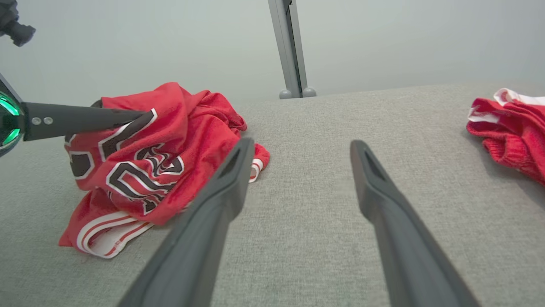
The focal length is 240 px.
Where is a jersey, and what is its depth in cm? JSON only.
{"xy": [150, 155], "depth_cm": 21.0}
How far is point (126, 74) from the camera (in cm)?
73.2
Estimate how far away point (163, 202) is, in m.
0.210
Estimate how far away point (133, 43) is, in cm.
67.2
